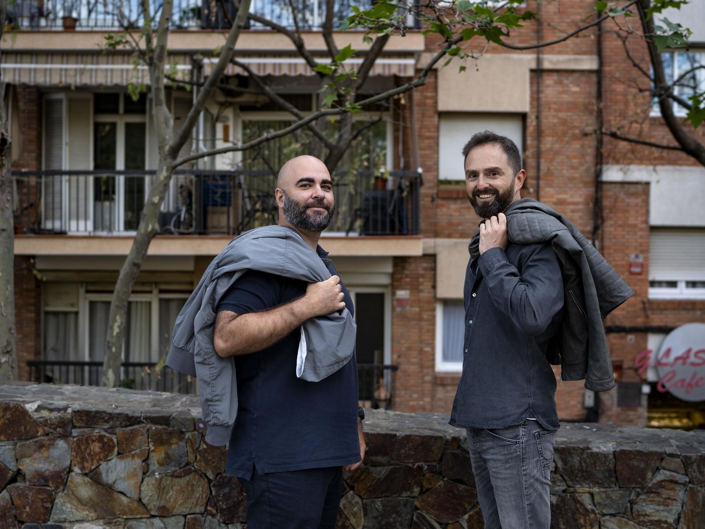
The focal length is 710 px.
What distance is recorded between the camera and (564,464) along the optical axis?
12.7 feet

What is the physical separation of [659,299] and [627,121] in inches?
136

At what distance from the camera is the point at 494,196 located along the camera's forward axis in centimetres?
292

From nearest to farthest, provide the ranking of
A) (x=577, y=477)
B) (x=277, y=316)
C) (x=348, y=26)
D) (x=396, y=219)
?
(x=277, y=316)
(x=577, y=477)
(x=348, y=26)
(x=396, y=219)

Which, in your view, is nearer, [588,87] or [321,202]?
[321,202]

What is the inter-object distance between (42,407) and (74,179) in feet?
33.4

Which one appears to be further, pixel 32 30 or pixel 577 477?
pixel 32 30

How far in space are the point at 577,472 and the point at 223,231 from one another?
33.2ft

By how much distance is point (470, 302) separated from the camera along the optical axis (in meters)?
3.00

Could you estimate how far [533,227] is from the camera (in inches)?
107

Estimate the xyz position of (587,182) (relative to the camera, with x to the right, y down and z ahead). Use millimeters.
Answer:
(4502, -1571, 13543)

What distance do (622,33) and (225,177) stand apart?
26.5 feet

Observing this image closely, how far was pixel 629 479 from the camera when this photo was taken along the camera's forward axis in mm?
3848

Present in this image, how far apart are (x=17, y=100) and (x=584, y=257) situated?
13.3m

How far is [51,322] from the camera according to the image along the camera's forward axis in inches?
556

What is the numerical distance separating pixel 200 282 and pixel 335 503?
1.08 metres

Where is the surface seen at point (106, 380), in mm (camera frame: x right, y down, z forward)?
(-2481, 1168, 7151)

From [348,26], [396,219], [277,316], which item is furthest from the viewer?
[396,219]

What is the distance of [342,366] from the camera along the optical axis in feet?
9.23

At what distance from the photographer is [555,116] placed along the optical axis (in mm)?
13514

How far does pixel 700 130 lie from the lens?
13530mm

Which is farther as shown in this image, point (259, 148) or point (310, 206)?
point (259, 148)

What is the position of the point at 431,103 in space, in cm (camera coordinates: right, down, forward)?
(149, -304, 1335)
